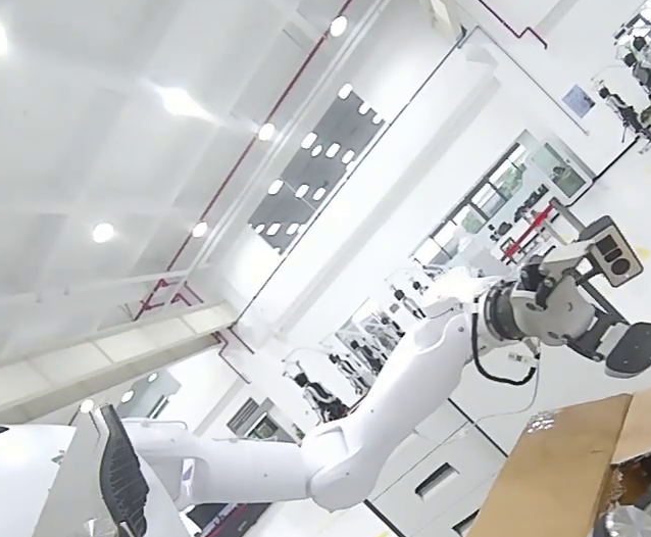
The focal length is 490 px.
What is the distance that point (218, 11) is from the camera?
439.4cm

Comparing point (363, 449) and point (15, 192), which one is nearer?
point (363, 449)

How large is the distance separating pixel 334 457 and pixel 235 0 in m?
4.539

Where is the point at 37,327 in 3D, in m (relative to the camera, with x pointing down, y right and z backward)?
(0.650, -2.851, -5.005)

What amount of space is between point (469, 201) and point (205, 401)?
137.88 inches

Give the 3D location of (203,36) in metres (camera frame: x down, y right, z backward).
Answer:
(-1.828, -0.996, -4.435)

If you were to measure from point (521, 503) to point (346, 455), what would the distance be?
9.65 inches

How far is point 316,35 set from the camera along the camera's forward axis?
5.250m

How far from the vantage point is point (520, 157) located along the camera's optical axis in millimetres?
4785

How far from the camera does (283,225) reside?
5863 mm

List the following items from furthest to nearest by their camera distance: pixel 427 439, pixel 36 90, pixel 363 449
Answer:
1. pixel 36 90
2. pixel 427 439
3. pixel 363 449

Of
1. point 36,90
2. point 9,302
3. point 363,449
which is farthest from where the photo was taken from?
point 9,302

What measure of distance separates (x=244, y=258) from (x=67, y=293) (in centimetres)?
188.8

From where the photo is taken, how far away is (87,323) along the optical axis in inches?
214.63

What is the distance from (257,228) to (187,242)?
2.745ft

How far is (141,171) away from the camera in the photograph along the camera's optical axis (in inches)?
192.73

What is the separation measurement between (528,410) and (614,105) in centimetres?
442.8

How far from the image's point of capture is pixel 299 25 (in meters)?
4.999

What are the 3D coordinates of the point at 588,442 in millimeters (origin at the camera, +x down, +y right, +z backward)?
(183, 269, -468)

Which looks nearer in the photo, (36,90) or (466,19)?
(36,90)

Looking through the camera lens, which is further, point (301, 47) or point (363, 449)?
point (301, 47)

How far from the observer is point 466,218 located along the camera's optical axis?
4.949 m

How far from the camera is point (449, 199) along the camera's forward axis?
5.120 m
